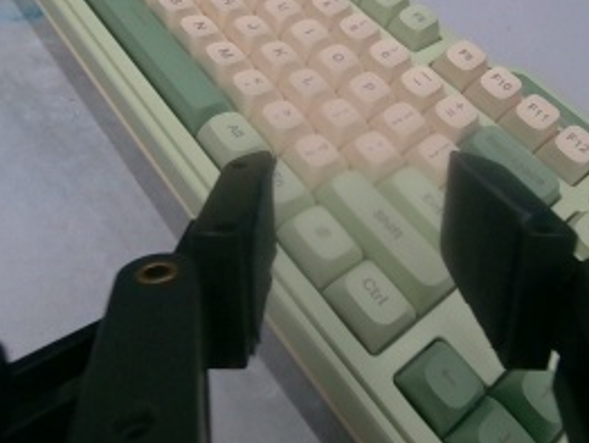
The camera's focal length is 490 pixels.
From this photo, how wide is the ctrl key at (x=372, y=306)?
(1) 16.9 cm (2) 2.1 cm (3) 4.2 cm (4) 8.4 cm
(2)

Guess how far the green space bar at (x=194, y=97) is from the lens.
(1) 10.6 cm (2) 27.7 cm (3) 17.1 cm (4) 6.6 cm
(3)

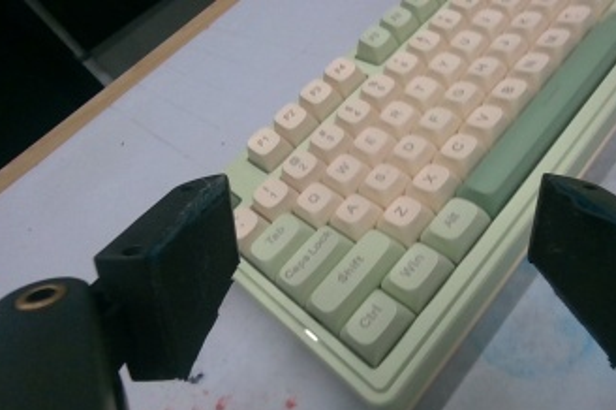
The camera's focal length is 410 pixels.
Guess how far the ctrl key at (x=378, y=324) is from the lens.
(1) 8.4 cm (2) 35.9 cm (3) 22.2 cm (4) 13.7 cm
(4)

